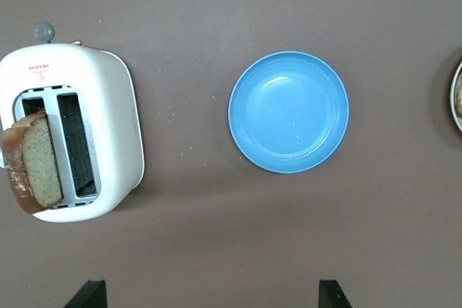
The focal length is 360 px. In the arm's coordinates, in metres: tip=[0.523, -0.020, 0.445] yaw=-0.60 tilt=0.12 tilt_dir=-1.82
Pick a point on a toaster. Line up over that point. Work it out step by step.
Toaster: at (82, 84)
Where the gripper would land: (219, 135)
Error right in the image ≈ -0.162 m
Error up in the image ≈ 0.090 m
Image right, in the arm's axes = (cos(yaw), sin(yaw)) = (cos(-0.60), sin(-0.60)) = (0.825, -0.565)
Image up, in the arm's axes = (-sin(yaw), cos(yaw)) = (0.565, 0.825)
Move = error right * image right + error up * image up = -0.162 * (0.825, -0.565) + 0.090 * (0.565, 0.825) = (-0.083, 0.166) m
New position = tip + move = (0.523, -0.020) + (-0.083, 0.166) = (0.440, 0.146) m
Distance to move = sqrt((-0.083)^2 + 0.166^2) = 0.186 m
Lined up to begin with (within 0.02 m)? 0.186 >= 0.02, so no
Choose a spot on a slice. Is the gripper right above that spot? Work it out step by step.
Slice: at (28, 152)
Where the gripper would land: (219, 135)
Error right in the image ≈ -0.204 m
Error up in the image ≈ 0.020 m, ignoring height (the point only appears below the landing spot because of the viewpoint)
Image right, in the arm's axes = (cos(yaw), sin(yaw)) = (cos(-0.60), sin(-0.60)) = (0.825, -0.565)
Image up, in the arm's axes = (-sin(yaw), cos(yaw)) = (0.565, 0.825)
Move = error right * image right + error up * image up = -0.204 * (0.825, -0.565) + 0.020 * (0.565, 0.825) = (-0.157, 0.132) m
New position = tip + move = (0.523, -0.020) + (-0.157, 0.132) = (0.366, 0.112) m
Distance to move = sqrt((-0.157)^2 + 0.132^2) = 0.205 m
Lined up (within 0.02 m)? 0.205 >= 0.02, so no
